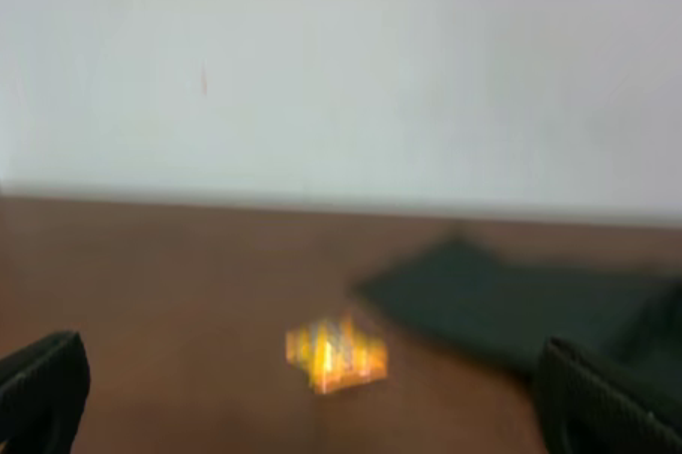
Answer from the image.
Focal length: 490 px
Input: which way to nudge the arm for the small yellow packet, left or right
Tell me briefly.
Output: My answer: right.
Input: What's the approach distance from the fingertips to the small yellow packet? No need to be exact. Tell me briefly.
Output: 24 centimetres in the pointing direction.
